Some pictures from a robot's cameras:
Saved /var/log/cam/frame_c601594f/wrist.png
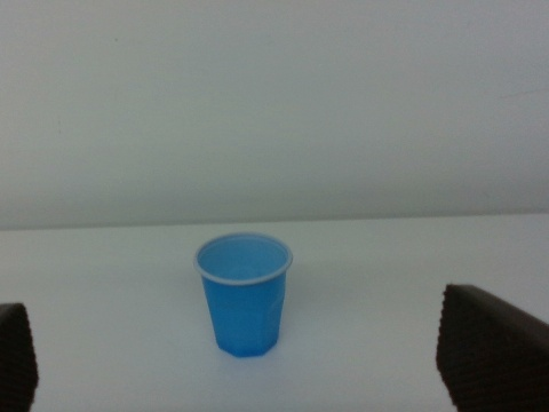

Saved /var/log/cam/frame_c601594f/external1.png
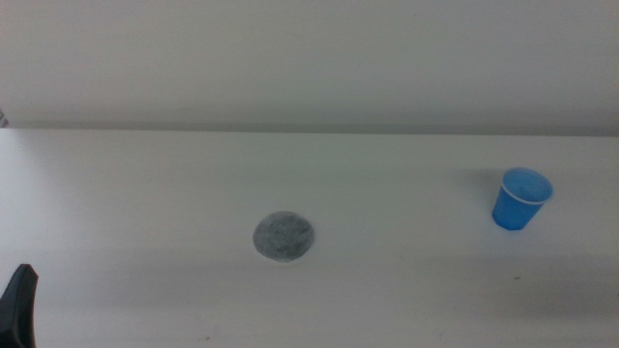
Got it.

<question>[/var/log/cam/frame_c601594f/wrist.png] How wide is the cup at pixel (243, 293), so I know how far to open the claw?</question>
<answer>About 0.057 m</answer>
